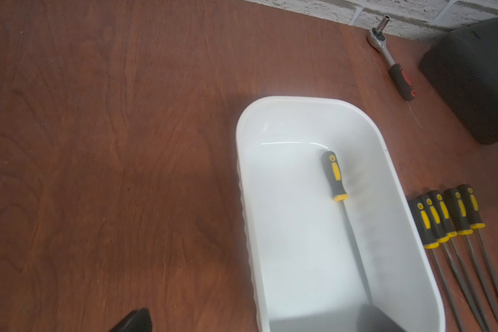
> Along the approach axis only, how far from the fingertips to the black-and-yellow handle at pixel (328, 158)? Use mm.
214 millimeters
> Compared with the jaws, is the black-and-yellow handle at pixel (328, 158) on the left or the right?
Right
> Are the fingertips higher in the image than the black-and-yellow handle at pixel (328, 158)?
No
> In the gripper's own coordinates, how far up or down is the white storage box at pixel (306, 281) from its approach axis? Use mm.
Down by 108 millimeters
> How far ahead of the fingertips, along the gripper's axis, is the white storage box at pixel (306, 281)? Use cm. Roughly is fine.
11 centimeters
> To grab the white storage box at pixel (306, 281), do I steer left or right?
Right
